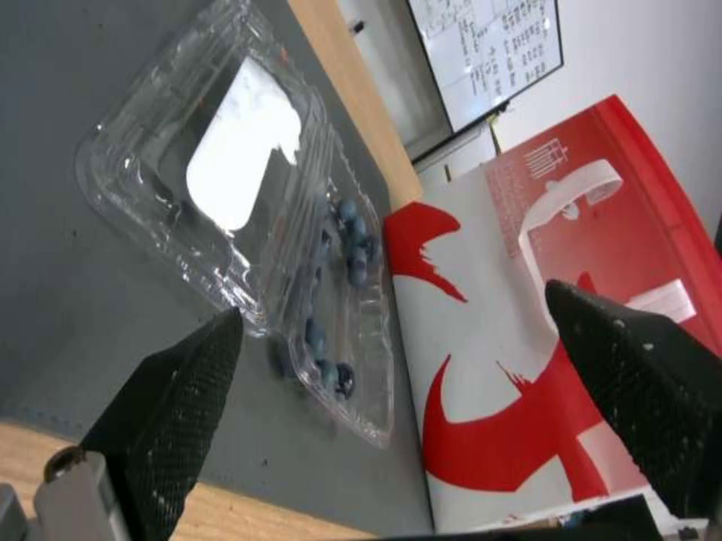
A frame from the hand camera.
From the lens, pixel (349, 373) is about 25.3 centimetres away.
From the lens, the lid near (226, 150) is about 21.0 centimetres away.
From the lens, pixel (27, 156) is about 11.8 centimetres away.
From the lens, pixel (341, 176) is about 37.4 centimetres away.
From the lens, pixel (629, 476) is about 29.2 centimetres away.
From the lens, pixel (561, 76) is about 285.4 centimetres away.
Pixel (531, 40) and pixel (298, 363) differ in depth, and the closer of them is pixel (298, 363).
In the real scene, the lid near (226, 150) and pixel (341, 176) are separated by 17.5 centimetres, point to point.
